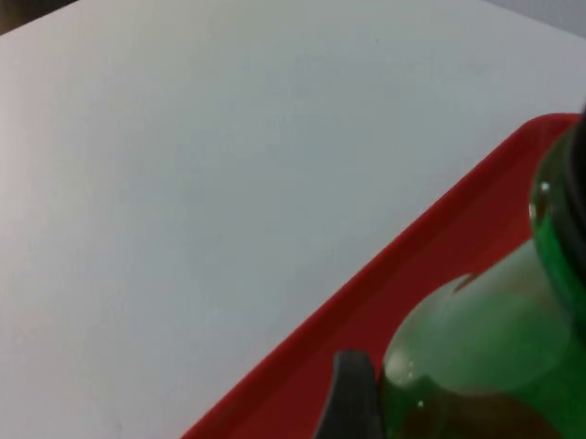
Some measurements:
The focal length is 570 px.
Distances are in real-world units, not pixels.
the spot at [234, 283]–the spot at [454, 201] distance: 13.8 cm
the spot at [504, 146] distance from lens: 36.1 cm
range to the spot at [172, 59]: 48.2 cm
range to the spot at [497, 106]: 41.0 cm
